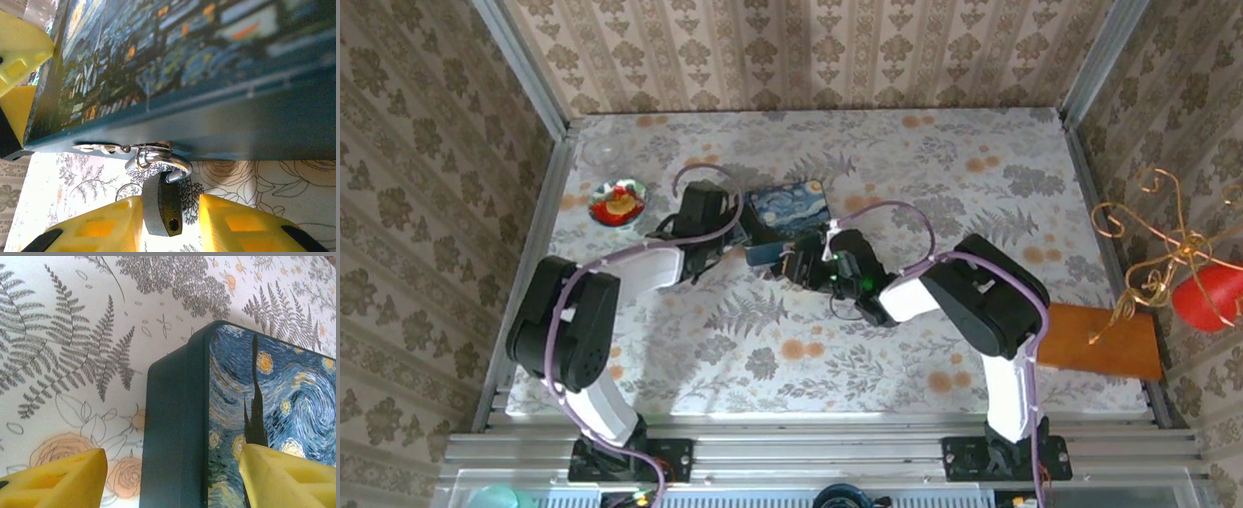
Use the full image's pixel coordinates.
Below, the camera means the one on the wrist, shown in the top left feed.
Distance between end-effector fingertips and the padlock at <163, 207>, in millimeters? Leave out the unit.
13

